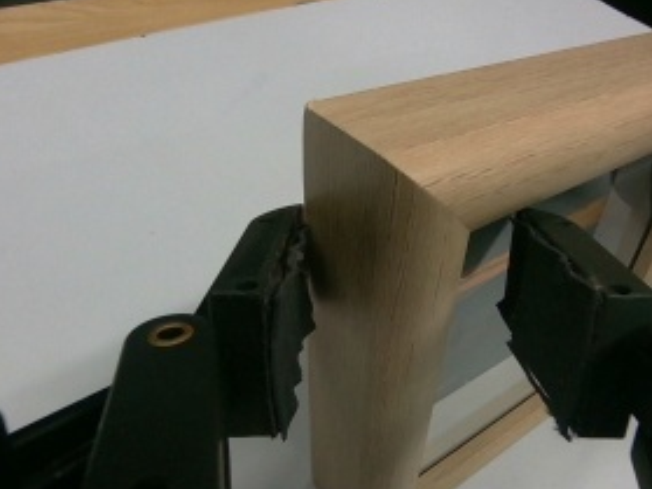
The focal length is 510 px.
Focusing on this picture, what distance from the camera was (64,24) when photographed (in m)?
0.340

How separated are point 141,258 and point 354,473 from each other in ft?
0.426

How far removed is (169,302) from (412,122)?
140 mm

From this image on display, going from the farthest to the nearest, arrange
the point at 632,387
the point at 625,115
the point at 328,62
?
1. the point at 328,62
2. the point at 625,115
3. the point at 632,387

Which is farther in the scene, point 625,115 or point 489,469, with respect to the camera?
point 489,469

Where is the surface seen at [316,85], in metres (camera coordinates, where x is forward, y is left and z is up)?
(0.299, 0.005, 0.094)

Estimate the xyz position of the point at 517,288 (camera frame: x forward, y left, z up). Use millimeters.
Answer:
(85, -33, -8)

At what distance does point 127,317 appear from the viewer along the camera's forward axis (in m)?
0.189

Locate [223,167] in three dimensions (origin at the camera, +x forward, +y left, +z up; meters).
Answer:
(0.244, 0.048, 0.037)

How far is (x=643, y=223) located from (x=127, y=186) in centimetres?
20.1

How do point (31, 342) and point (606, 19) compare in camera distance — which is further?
point (606, 19)

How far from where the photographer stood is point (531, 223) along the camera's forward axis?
3.25 inches

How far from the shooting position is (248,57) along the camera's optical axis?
1.014ft

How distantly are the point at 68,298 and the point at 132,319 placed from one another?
0.081 feet

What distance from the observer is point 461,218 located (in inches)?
2.97

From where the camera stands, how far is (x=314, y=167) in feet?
0.294

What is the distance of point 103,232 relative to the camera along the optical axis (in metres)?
0.211

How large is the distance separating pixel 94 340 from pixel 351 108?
139 mm

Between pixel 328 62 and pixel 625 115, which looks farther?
pixel 328 62

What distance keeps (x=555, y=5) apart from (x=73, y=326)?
0.455 metres

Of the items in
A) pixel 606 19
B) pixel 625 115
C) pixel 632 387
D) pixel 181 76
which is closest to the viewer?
pixel 632 387

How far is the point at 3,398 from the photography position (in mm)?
165

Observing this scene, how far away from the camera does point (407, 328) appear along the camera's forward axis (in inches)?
3.27
